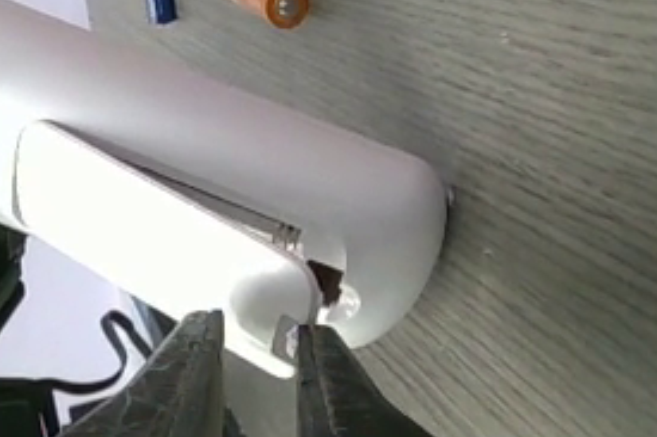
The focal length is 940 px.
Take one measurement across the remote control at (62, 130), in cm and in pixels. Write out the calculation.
Real span ~ 4.0 cm
Edges: (23, 231), (100, 36)
Span in pixels = sqrt((100 - 23)**2 + (231 - 36)**2) = 210 px
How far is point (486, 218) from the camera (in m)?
0.15
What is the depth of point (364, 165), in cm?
15.7
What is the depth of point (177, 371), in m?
0.12
